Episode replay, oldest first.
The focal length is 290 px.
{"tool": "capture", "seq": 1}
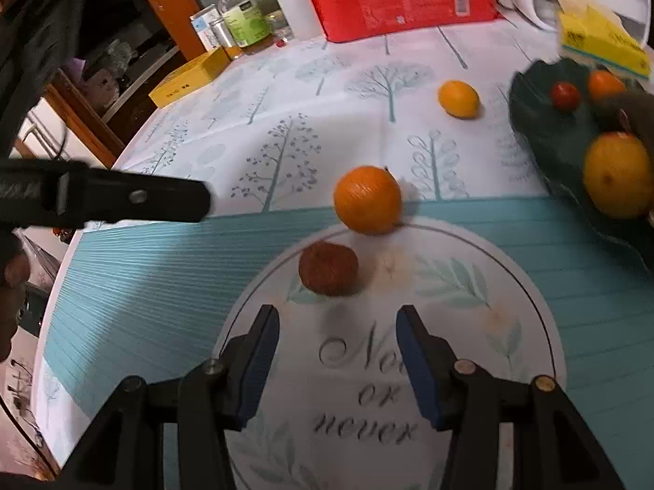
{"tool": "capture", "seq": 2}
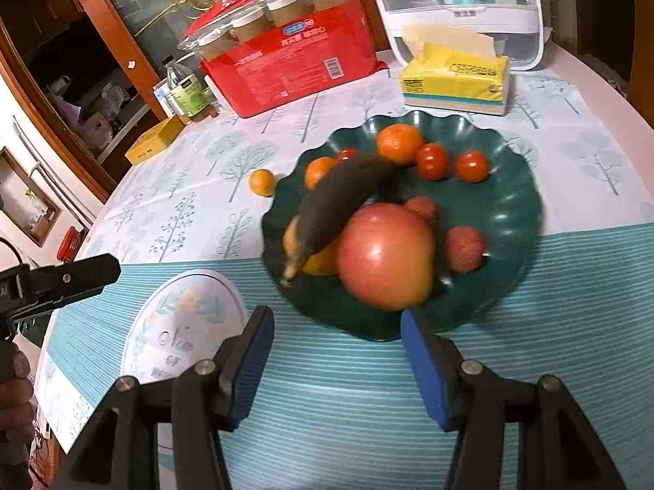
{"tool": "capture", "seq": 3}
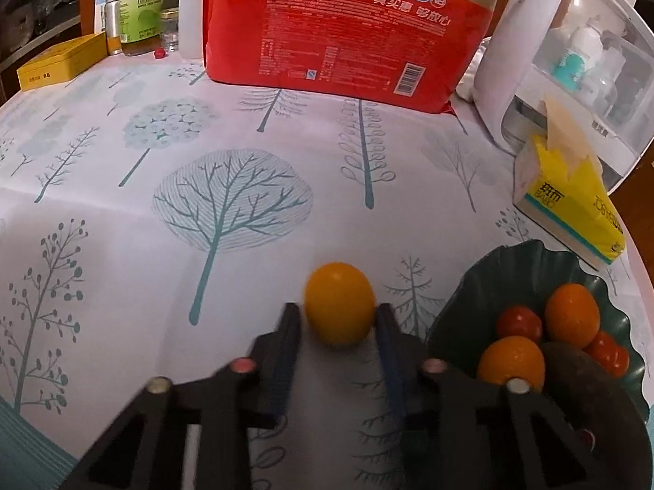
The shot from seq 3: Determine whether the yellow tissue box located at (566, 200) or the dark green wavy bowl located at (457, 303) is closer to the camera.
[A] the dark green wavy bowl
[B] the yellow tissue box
[A] the dark green wavy bowl
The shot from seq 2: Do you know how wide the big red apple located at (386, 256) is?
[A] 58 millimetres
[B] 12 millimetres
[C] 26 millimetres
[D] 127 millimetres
[A] 58 millimetres
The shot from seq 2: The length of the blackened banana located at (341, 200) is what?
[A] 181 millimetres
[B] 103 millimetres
[B] 103 millimetres
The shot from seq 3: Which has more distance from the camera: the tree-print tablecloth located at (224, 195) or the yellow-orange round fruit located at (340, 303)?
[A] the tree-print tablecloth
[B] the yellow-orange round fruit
[A] the tree-print tablecloth
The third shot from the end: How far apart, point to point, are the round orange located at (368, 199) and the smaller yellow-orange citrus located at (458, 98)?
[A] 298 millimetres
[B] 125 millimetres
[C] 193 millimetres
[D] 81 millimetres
[B] 125 millimetres
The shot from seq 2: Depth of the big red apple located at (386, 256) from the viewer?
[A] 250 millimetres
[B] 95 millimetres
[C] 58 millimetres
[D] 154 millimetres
[D] 154 millimetres
